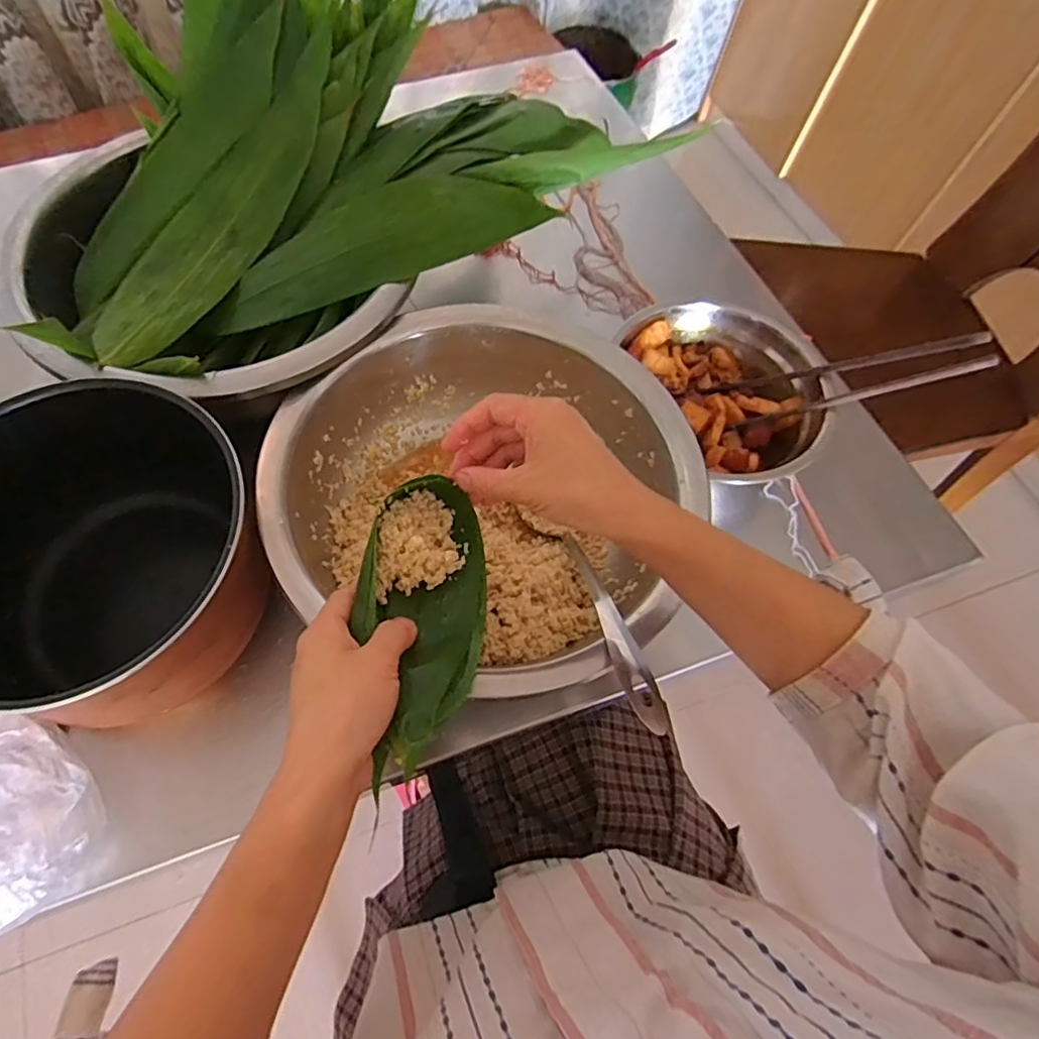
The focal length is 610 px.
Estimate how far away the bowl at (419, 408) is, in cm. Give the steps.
Endpoints: (256, 502), (712, 502)
True size ≈ 37.1 cm
Size in pixels = 712 − 256 = 456 px
Depth = focal length × true size ÷ size in pixels = 610 × 37.1 ÷ 456 = 49.6 cm
